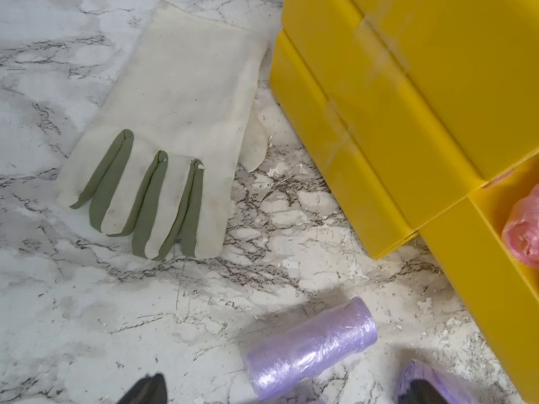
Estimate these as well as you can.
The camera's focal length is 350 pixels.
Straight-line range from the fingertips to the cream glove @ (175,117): 11 inches.
